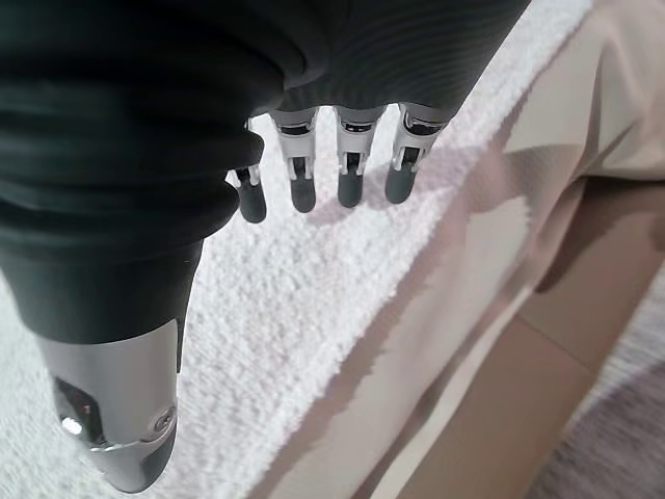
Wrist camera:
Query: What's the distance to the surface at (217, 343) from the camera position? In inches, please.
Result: ~6.8 inches.
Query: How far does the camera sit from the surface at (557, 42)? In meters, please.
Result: ~0.223 meters.
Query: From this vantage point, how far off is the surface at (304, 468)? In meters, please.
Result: ~0.192 meters.
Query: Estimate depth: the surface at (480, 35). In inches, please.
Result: ~3.0 inches.
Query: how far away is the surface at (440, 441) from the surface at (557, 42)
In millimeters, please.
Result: ~307 millimeters.
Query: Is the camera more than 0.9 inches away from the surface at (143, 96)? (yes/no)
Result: Yes.
